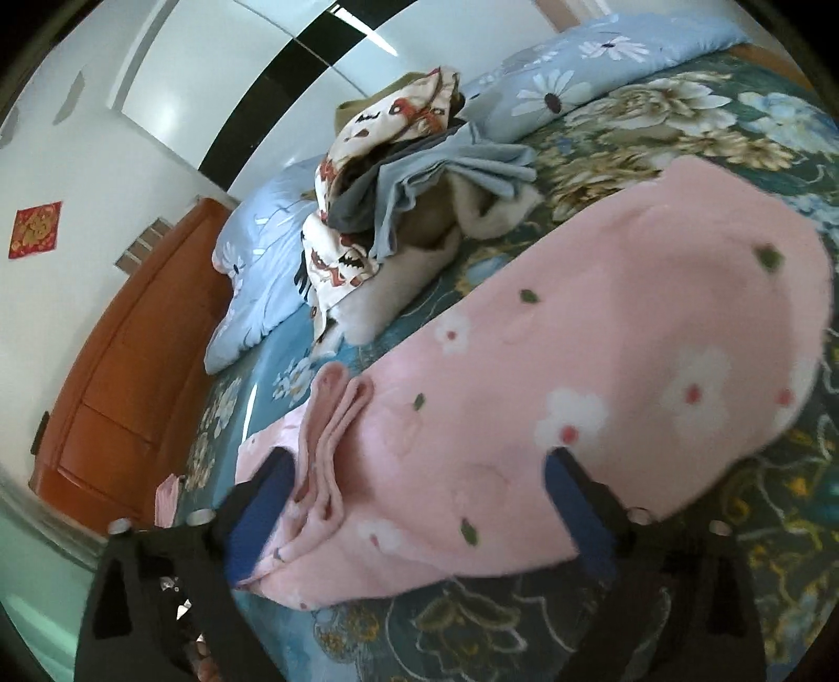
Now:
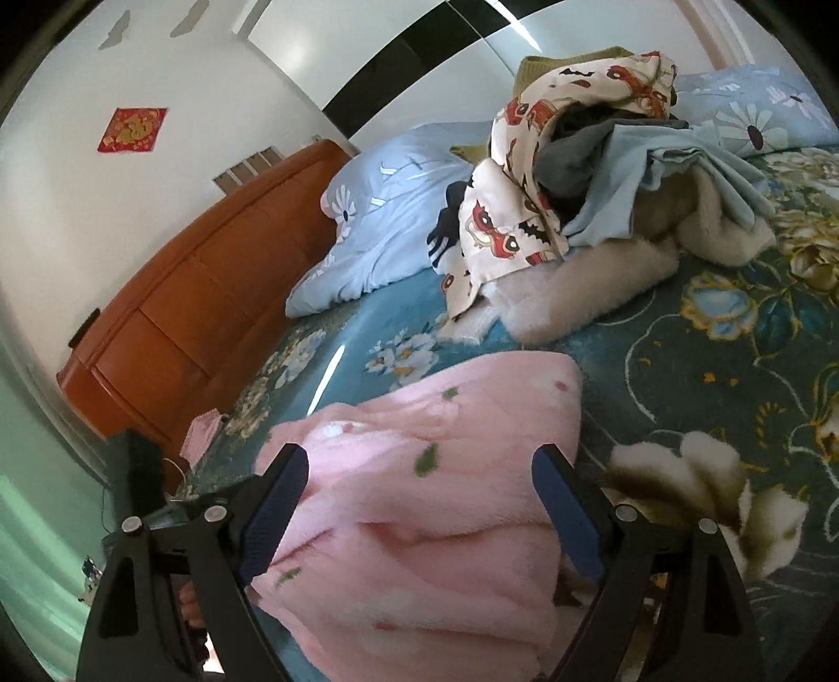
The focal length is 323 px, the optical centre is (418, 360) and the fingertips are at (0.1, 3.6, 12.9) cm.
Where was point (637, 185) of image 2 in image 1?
[391, 213]
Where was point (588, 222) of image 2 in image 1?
[377, 247]
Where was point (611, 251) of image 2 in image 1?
[391, 264]
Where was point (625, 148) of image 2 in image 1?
[390, 182]
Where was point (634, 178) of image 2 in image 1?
[389, 208]
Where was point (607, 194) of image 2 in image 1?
[380, 224]
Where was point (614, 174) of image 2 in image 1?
[382, 206]
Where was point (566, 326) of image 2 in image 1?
[378, 325]
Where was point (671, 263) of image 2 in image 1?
[448, 253]
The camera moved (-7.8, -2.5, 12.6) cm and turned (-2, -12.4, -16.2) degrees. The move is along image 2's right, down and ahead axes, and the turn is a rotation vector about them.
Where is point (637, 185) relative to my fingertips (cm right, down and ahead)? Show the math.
Match in image 1: (391, 213)
Lens distortion: too large to triangulate
Depth ≈ 16.7 cm
Right of the camera ≈ 15.8 cm
Down from the camera ≈ -12.6 cm
From the fingertips = (right, down, depth) − fingertips = (15.8, -12.6, 16.7) − (0.1, 3.6, 12.9) = (15.7, -16.2, 3.8) cm
Is that point where the fingertips would close? no
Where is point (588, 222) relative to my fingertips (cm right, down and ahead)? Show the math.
Match in image 1: (377, 247)
Lens distortion: too large to triangulate
Depth ≈ 24.5 cm
Right of the camera ≈ 15.4 cm
Down from the camera ≈ -12.6 cm
From the fingertips = (right, down, depth) − fingertips = (15.4, -12.6, 24.5) − (0.1, 3.6, 12.9) = (15.3, -16.2, 11.6) cm
Is that point where the fingertips would close? no
